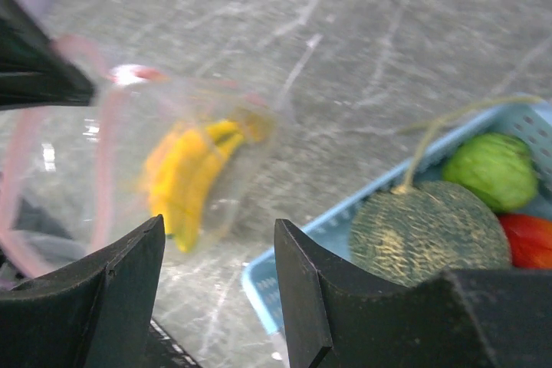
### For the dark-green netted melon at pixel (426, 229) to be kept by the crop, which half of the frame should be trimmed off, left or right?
Left

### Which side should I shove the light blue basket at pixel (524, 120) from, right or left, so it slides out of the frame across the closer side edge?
Left

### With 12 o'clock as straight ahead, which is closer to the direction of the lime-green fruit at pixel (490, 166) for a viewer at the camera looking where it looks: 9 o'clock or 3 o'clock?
3 o'clock

